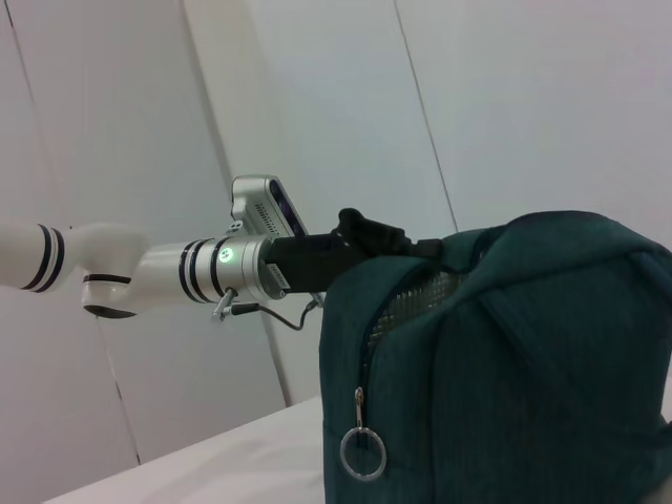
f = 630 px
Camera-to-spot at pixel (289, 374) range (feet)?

4.9ft

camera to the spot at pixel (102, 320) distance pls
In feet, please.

4.7ft

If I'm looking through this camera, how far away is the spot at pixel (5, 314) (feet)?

4.5ft

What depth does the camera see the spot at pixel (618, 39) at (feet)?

1.9ft

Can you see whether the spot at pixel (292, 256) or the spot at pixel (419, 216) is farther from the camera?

The spot at pixel (419, 216)

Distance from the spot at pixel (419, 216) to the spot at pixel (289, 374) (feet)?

2.4ft

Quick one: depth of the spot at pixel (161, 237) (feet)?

4.9ft

